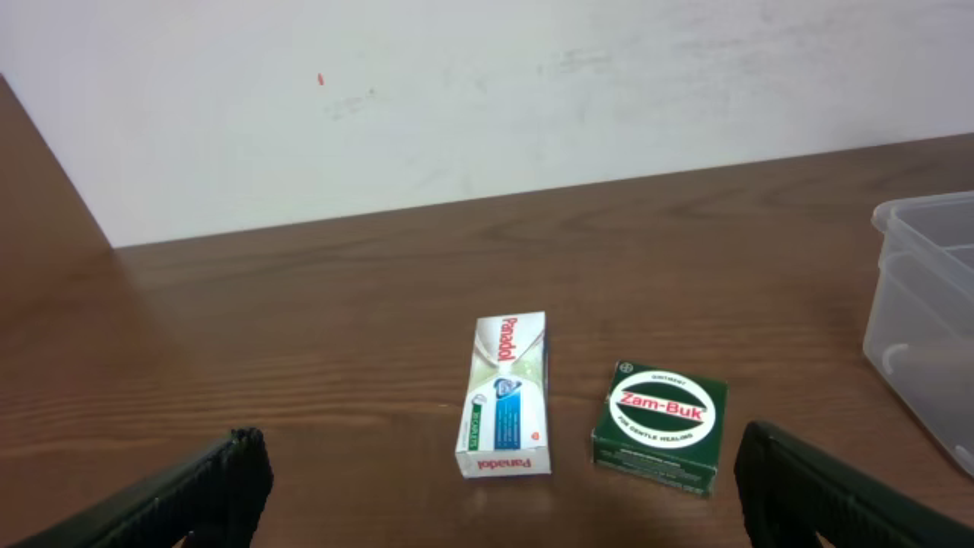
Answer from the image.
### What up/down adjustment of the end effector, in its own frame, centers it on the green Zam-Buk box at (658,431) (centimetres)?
It's 11.6 cm down.

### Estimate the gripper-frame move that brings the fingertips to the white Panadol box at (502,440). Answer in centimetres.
The gripper should go 0.8 cm right, 12.6 cm down and 13.1 cm forward.

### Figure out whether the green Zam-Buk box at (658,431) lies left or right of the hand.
Should be right.

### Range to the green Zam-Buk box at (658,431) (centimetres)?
That's 26.0 cm.

